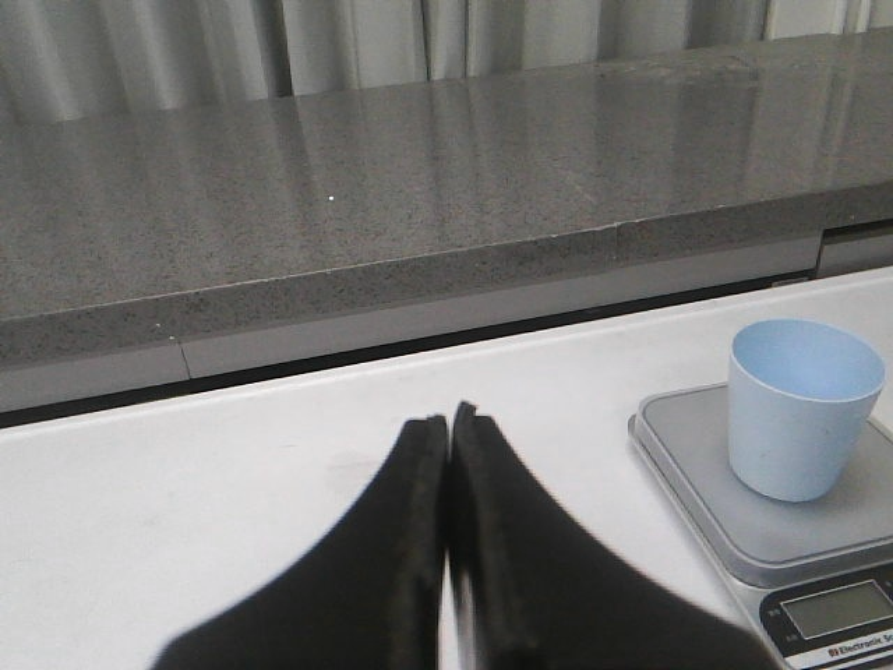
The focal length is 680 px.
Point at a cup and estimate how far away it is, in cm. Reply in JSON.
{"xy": [804, 377], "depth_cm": 39.7}
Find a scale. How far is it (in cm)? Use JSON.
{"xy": [804, 566], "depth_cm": 35.6}
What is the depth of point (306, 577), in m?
0.071
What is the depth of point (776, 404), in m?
0.347
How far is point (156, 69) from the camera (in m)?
1.020
